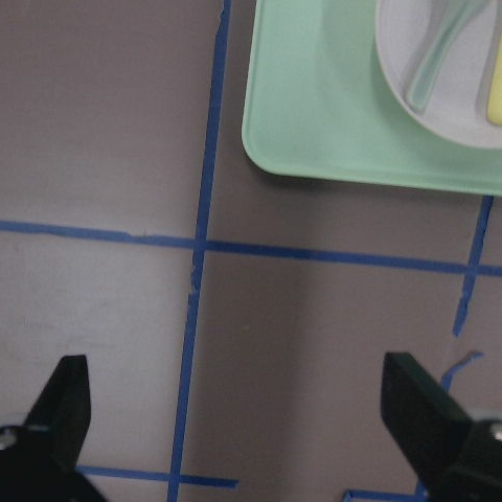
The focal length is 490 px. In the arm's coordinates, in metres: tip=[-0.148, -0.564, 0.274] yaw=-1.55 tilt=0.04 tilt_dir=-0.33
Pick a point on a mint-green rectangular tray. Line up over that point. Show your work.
Mint-green rectangular tray: pixel (323, 117)
Going straight down, the gripper lands at: (215, 241)
Offset right in the picture ≈ 0.088 m
Offset up in the picture ≈ 0.100 m
Picture right, in the arm's axes = (cos(yaw), sin(yaw)) = (cos(-1.55), sin(-1.55)) = (0.021, -1.000)
Picture up, in the arm's axes = (-sin(yaw), cos(yaw)) = (1.000, 0.021)
Move = offset right × picture right + offset up × picture up = 0.088 × (0.021, -1.000) + 0.100 × (1.000, 0.021) = (0.102, -0.086) m
New position = tip + move = (-0.148, -0.564) + (0.102, -0.086) = (-0.046, -0.650) m
Distance to move = √(0.102² + (-0.086)²) = 0.133 m
Lined up before the move (within 0.02 m)? 0.133 ≥ 0.02, so no
